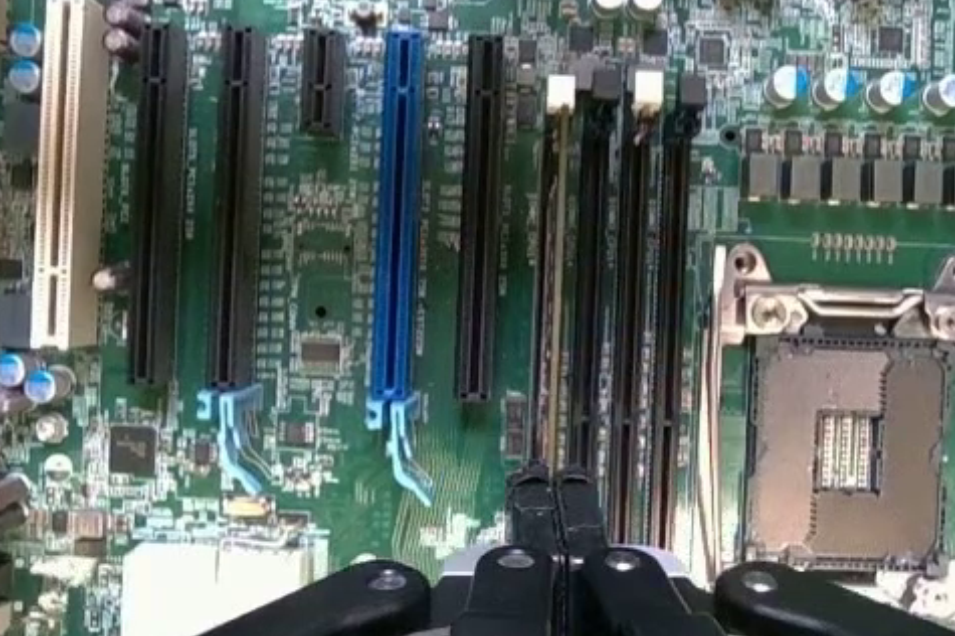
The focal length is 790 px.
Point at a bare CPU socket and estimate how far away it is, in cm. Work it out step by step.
Position in the image: (847, 431)
Endpoints: (841, 567), (854, 340)
Apparent size = sqrt((854 - 841)**2 + (567 - 340)**2) = 227 px
True size ~ 5.7 cm
Distance = focal length * true size / apparent size = 790 * 5.7 / 227 = 19.8 cm
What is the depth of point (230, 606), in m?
0.195
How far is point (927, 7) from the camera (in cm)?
20.1
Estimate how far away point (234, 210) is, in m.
0.193
